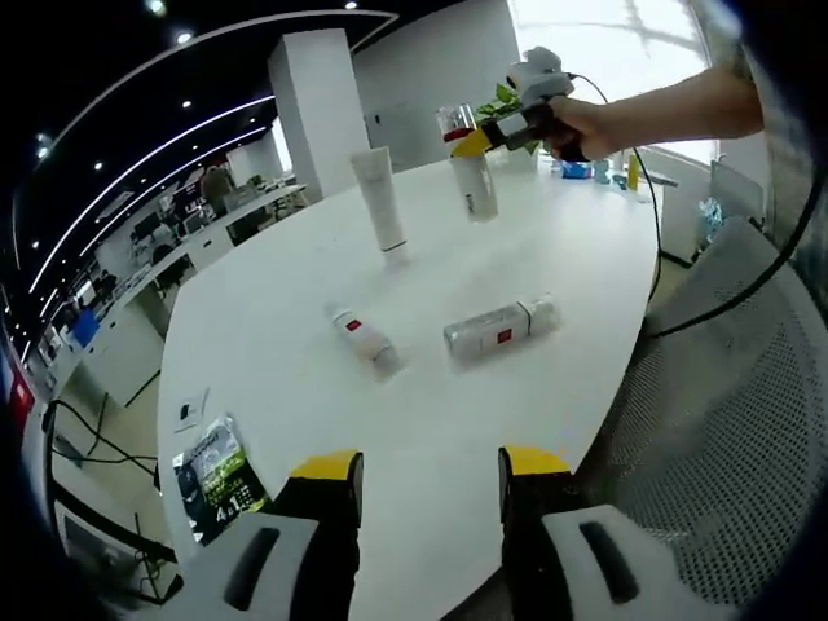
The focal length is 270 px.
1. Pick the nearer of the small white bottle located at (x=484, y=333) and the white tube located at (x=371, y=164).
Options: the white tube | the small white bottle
the small white bottle
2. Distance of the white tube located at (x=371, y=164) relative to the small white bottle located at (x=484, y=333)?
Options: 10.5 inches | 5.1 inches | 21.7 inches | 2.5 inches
10.5 inches
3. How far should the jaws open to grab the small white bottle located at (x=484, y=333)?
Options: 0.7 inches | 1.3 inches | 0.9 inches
1.3 inches
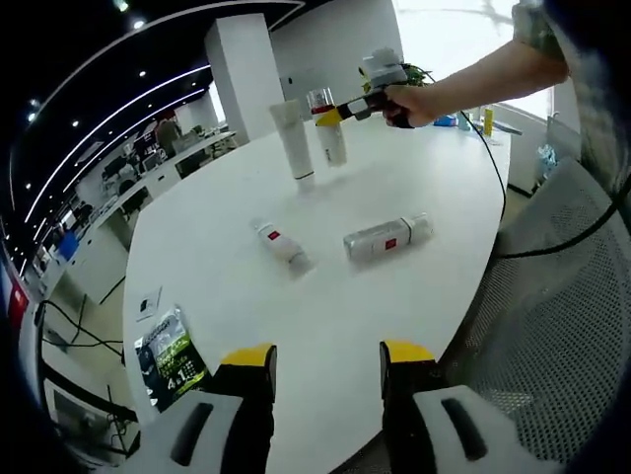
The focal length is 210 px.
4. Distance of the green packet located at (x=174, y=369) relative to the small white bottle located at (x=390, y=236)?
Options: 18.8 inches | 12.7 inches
12.7 inches
